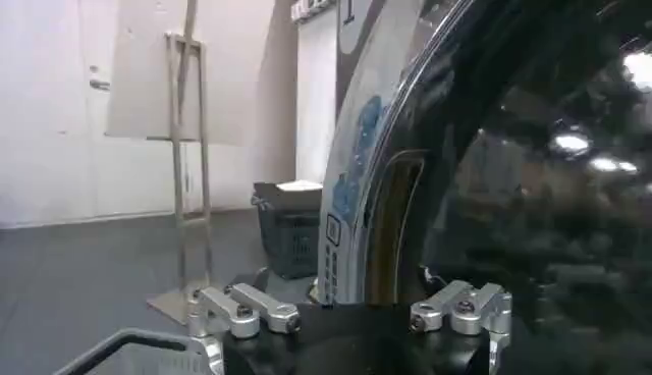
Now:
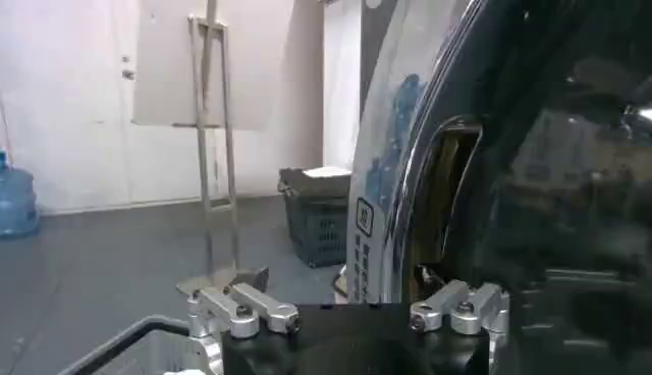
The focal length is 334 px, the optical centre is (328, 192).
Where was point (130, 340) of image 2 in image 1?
[104, 355]
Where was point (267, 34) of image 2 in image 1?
[243, 51]
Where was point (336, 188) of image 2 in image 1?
[309, 201]
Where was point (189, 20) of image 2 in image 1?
[167, 37]
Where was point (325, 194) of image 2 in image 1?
[298, 207]
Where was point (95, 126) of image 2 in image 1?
[59, 137]
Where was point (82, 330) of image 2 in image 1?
[44, 350]
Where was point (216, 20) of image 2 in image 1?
[193, 38]
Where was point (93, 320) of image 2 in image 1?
[56, 339]
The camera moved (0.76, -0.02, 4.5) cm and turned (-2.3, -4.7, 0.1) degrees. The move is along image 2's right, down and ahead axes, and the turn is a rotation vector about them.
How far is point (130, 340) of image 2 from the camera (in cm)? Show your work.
Match in image 1: (104, 355)
Lens distortion: small
With the camera's turn undone = (104, 355) rotated by (2.3, 4.7, -0.1) degrees = (145, 332)
Parallax in x = 145 - 130 = 15 px
Pixels from centre = 145 - 328 = -183 px
Depth = (focal length * move right - pixels from centre * move ahead) / parallax = (334 * 0.76 - (-183) * 4.5) / 15 = (253.84 - (-823.5)) / 15 = 1077.34 / 15 = 71.8 cm
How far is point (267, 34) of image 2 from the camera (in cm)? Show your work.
Match in image 1: (243, 51)
Lens distortion: small
With the camera's turn undone = (243, 51) rotated by (2.3, 4.7, -0.1) degrees = (270, 38)
Parallax in y = 38 - 34 = 4 px, too small to triangulate
Estimated depth: about 147.6 cm
